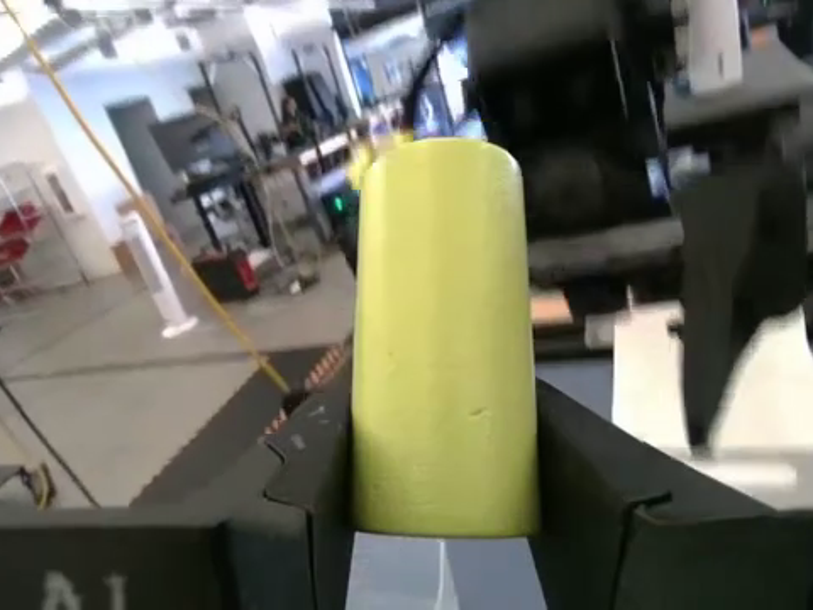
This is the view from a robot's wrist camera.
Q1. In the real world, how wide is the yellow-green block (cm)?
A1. around 2.8 cm

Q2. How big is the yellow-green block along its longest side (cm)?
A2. around 6.0 cm

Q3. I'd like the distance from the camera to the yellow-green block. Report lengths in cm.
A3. around 7.9 cm

